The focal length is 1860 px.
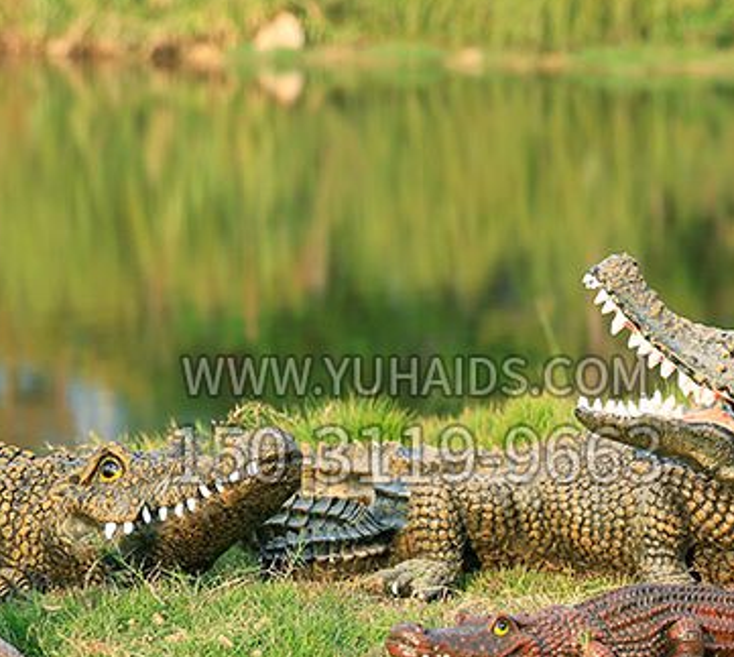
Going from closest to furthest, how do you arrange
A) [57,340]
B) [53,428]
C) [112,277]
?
[53,428] < [57,340] < [112,277]

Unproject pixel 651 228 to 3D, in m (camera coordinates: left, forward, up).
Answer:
(-3.00, 19.56, 1.05)

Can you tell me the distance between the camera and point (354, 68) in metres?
33.5

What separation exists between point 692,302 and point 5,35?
2320cm

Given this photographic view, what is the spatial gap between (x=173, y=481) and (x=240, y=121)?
2180 cm

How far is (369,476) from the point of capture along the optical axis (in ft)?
21.3

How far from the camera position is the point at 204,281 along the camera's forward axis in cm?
1695

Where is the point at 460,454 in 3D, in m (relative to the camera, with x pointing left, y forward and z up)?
(-0.33, 6.61, -0.45)

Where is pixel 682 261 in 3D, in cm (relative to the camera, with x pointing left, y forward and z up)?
(-303, 1783, 64)

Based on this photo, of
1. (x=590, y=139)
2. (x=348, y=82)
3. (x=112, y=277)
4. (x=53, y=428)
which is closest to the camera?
(x=53, y=428)

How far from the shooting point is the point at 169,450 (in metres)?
6.04

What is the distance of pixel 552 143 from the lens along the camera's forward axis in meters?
24.8

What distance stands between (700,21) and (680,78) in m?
2.51

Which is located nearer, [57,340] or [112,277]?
[57,340]

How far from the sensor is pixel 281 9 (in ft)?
115

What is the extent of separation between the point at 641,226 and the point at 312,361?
22.8 feet

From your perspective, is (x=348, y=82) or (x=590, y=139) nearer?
(x=590, y=139)

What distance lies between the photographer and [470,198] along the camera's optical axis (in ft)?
69.6

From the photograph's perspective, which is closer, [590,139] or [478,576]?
[478,576]

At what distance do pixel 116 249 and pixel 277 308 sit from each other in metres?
3.28

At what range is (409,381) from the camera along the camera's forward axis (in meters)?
12.8

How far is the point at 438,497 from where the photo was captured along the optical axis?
6143 mm

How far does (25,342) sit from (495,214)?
7.28 meters
